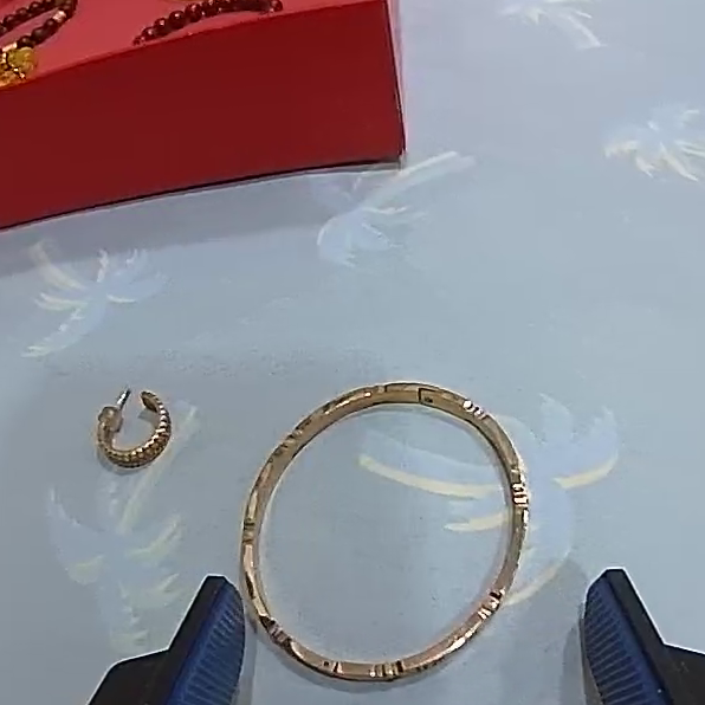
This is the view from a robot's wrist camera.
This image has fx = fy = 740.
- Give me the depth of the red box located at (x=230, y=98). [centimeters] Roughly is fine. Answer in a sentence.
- From where the picture was taken, the red box located at (x=230, y=98) is about 18 centimeters away.
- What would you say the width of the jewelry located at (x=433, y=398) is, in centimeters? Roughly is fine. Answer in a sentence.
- The real width of the jewelry located at (x=433, y=398) is roughly 6 centimeters.
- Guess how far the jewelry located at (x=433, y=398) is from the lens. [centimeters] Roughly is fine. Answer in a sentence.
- The distance from the camera to the jewelry located at (x=433, y=398) is 15 centimeters.
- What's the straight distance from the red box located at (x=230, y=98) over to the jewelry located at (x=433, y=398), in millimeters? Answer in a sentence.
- The red box located at (x=230, y=98) and the jewelry located at (x=433, y=398) are 96 millimeters apart.
